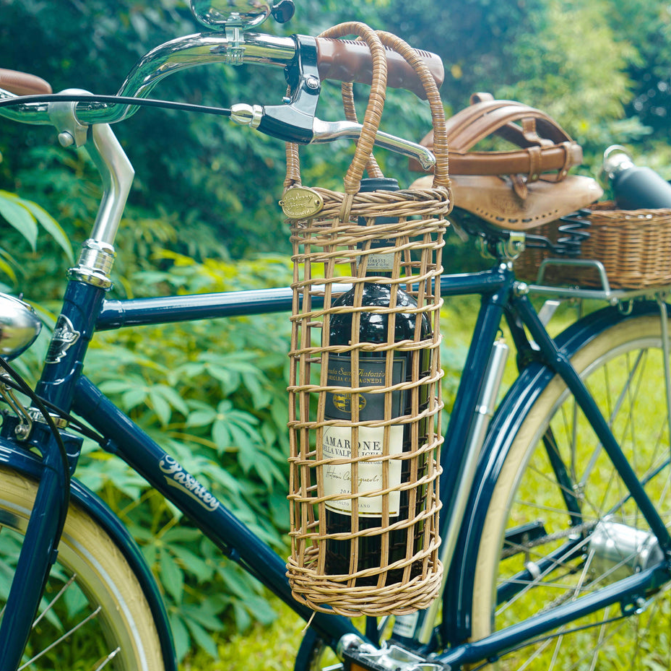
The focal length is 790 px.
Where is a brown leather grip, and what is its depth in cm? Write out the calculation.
Location: (360, 65)
Endpoints: (318, 55), (443, 77)
Span in pixels = √((443 − 318)² + (77 − 55)²) = 127 px
Actual span ≈ 9.7 cm
Distance from the camera = focal length × actual span ÷ span in pixels = 790 × 9.7 ÷ 127 = 60.3 cm
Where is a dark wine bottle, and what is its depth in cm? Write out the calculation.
Location: (368, 414)
Endpoints: (361, 583), (380, 178)
Span in pixels = √((380 − 361)² + (583 − 178)²) = 405 px
Actual span ≈ 31.9 cm
Distance from the camera = focal length × actual span ÷ span in pixels = 790 × 31.9 ÷ 405 = 62.2 cm
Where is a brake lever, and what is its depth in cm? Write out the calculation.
Location: (334, 133)
Endpoints: (230, 110), (434, 156)
Span in pixels = √((434 − 230)² + (156 − 110)²) = 209 px
Actual span ≈ 15.6 cm
Distance from the camera = focal length × actual span ÷ span in pixels = 790 × 15.6 ÷ 209 = 59.0 cm
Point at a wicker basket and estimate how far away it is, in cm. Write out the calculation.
Location: (368, 378)
Endpoints: (360, 612), (373, 32)
Span in pixels = √((373 − 360)² + (612 − 32)²) = 580 px
Actual span ≈ 45.3 cm
Distance from the camera = focal length × actual span ÷ span in pixels = 790 × 45.3 ÷ 580 = 61.7 cm
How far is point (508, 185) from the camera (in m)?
0.88
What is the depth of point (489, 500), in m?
0.88
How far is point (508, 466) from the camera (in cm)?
90.0
